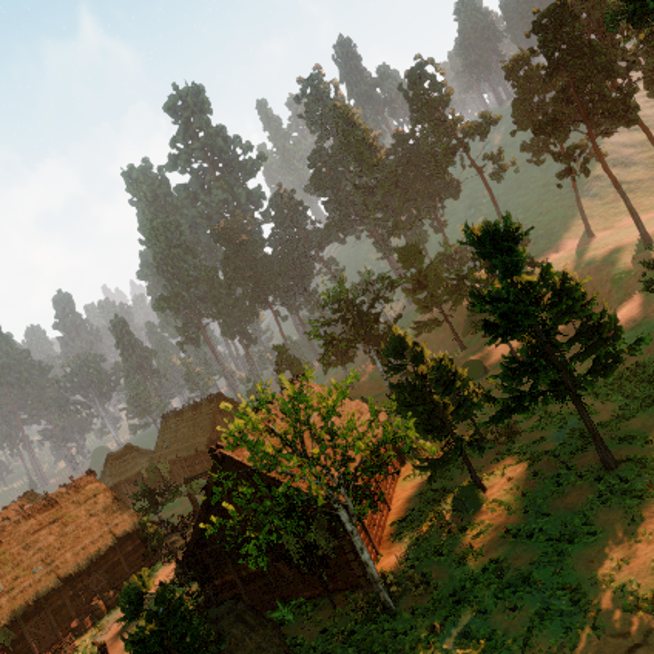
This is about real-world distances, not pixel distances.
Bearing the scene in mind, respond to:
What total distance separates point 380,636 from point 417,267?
41825 millimetres

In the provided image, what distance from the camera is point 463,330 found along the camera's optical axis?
199ft

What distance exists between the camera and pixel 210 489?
23.1m

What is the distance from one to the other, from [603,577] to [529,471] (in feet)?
23.8

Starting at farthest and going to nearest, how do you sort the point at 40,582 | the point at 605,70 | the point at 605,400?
the point at 605,70 → the point at 40,582 → the point at 605,400

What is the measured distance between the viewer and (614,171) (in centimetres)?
7169

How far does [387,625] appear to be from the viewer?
752 inches

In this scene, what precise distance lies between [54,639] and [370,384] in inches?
1537

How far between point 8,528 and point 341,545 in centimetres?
2578

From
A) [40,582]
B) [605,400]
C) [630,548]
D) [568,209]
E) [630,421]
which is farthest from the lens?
[568,209]

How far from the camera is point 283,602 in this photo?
22.7 meters

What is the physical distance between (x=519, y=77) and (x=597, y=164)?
28.1 m

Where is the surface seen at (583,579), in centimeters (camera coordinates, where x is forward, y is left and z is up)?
(1651, -843, -821)

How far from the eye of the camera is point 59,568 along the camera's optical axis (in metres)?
32.8

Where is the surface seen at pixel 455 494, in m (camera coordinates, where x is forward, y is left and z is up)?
(23.88, -6.16, -7.90)

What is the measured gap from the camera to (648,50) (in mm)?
53194

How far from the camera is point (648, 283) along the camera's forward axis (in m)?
30.7

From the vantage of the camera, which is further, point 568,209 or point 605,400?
point 568,209

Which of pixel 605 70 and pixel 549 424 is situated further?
pixel 605 70

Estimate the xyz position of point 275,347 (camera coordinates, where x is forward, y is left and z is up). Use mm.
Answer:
(63648, 6580, -2487)

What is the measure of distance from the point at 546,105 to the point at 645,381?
4202 centimetres

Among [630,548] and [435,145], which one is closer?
[630,548]

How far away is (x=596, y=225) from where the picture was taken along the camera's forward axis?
63682 mm
